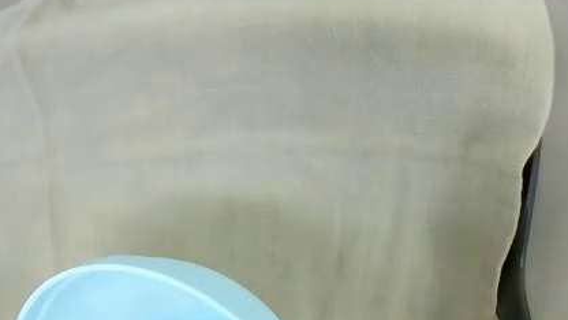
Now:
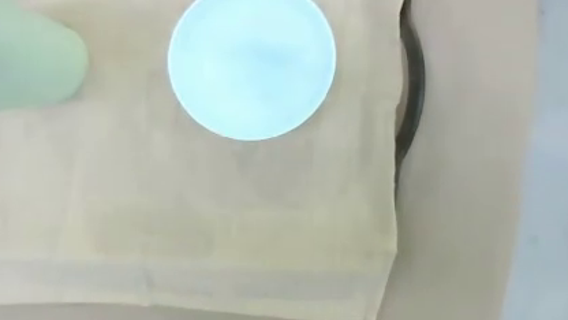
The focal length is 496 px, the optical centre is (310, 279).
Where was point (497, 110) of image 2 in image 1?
out of view
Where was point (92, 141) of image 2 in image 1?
out of view
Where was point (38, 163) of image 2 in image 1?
out of view
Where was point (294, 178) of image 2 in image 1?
out of view
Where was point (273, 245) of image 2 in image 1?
out of view
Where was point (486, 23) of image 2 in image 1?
out of view
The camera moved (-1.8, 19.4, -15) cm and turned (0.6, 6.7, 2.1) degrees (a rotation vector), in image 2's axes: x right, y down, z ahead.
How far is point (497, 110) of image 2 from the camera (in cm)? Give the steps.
Match in image 1: out of view, so can't triangulate
Estimated depth ≈ 37.5 cm
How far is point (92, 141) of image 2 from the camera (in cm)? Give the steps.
Match in image 1: out of view, so can't triangulate
Estimated depth ≈ 37.6 cm
